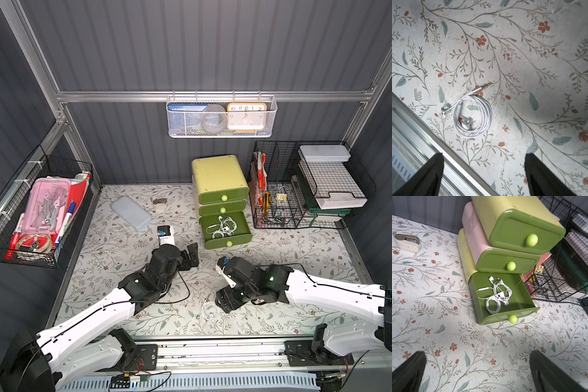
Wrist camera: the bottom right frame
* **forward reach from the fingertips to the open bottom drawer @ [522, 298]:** 28.1 centimeters.
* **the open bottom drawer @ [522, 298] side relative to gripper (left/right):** Right.
